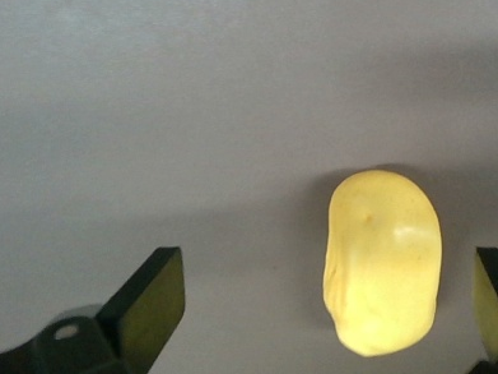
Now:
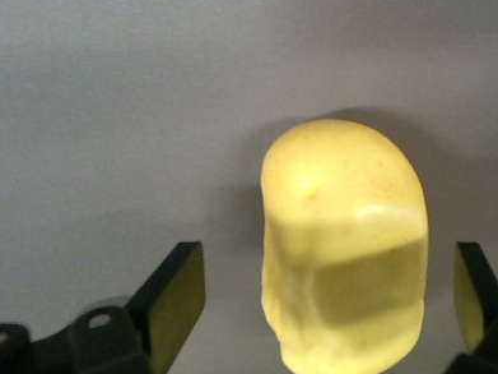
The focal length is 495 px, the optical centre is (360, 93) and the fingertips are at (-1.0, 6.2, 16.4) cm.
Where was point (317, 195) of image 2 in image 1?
[372, 219]
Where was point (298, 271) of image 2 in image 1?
[355, 271]
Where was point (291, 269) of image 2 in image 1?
[349, 270]
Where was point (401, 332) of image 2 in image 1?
[422, 316]
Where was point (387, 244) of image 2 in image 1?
[415, 253]
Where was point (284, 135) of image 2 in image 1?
[349, 179]
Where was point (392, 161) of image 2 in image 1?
[420, 199]
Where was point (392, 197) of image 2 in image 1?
[419, 222]
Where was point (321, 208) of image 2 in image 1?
[374, 228]
